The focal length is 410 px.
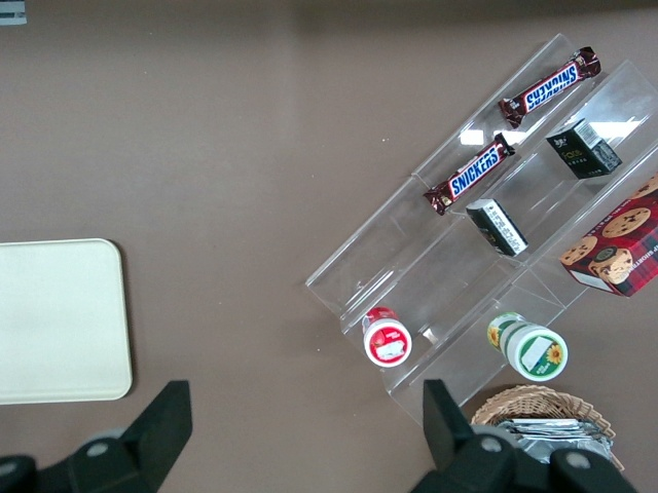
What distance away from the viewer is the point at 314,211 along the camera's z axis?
0.62 m

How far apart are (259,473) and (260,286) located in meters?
0.30

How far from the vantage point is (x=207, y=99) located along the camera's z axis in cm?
60.1

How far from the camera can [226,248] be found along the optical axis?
620 mm

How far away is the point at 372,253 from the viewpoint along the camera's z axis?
24.41 inches

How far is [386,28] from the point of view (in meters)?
0.59

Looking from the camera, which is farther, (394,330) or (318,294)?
(318,294)

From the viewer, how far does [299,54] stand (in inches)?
23.35

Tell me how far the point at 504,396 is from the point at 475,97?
1.455 feet

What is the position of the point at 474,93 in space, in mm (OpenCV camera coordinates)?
(204, -219, 600)

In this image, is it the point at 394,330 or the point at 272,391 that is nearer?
the point at 394,330

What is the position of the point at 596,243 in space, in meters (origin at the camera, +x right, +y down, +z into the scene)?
(0.284, 0.000, 0.446)

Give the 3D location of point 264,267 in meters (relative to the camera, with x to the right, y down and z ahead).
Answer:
(-0.108, 0.037, 0.624)

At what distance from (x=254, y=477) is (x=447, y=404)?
2.124ft

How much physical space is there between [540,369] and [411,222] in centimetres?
27.9

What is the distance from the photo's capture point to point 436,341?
613 millimetres

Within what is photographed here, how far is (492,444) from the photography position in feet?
0.33

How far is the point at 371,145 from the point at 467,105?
151mm

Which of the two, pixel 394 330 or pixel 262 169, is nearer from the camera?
pixel 394 330

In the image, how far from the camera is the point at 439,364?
549 mm

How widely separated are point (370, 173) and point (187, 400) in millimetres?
510
